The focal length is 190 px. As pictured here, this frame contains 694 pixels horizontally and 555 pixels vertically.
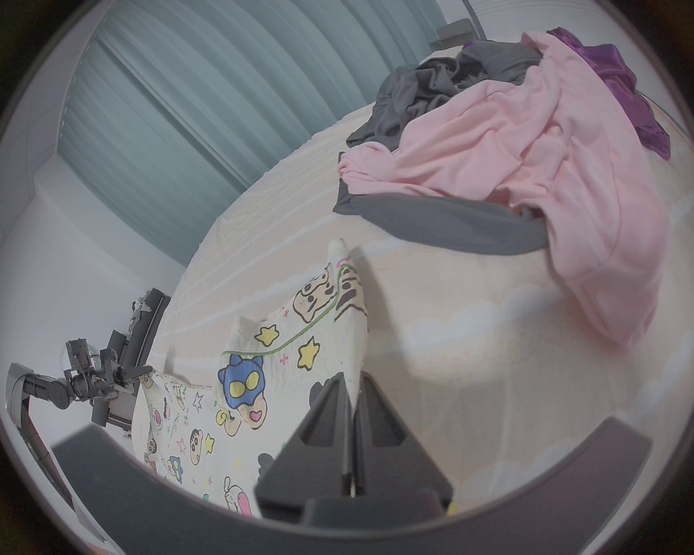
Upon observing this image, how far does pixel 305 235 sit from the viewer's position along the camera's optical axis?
0.223 meters

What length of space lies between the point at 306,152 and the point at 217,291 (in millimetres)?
576

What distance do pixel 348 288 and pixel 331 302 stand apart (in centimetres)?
3.1

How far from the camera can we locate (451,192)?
4.30 inches

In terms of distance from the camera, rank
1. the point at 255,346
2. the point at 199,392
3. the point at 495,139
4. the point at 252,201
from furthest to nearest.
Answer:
the point at 252,201 > the point at 199,392 > the point at 255,346 > the point at 495,139

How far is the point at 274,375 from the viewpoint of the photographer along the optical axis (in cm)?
12.3

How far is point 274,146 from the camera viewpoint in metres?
1.043

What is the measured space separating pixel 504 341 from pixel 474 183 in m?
0.094

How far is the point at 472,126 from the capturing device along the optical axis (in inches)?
3.39

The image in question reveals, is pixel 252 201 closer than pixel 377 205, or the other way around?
pixel 377 205

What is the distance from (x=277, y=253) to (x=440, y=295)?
0.205m

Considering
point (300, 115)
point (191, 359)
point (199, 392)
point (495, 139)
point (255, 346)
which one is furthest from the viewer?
point (300, 115)

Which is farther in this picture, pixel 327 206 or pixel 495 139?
pixel 327 206

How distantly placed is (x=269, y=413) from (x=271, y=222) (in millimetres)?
309

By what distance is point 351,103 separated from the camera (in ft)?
2.845

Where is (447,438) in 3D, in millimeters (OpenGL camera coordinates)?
(45, -72, -61)

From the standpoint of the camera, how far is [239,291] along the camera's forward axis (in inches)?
9.86

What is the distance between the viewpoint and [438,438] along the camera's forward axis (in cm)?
6.3

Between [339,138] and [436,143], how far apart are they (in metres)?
0.480

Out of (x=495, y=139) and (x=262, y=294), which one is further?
(x=262, y=294)

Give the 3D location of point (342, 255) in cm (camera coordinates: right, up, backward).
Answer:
(-0.3, 1.5, -13.2)

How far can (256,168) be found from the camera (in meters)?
1.143

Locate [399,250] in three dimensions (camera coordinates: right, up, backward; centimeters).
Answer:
(3.9, 2.0, -13.4)
